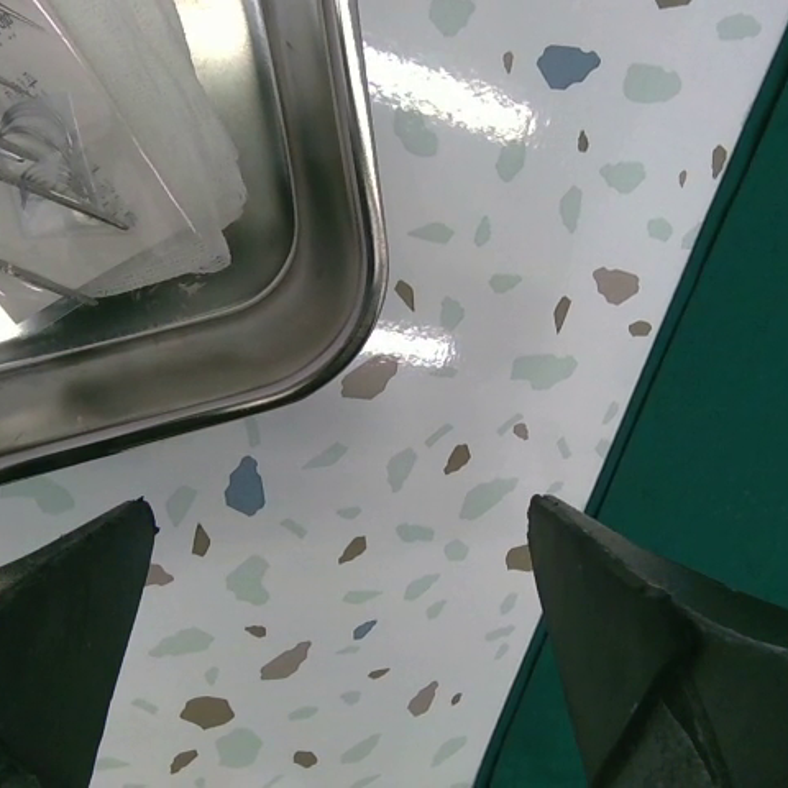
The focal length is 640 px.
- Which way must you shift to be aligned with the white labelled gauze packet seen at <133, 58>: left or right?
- Left
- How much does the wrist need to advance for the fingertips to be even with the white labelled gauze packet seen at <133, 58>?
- About 5.7 cm
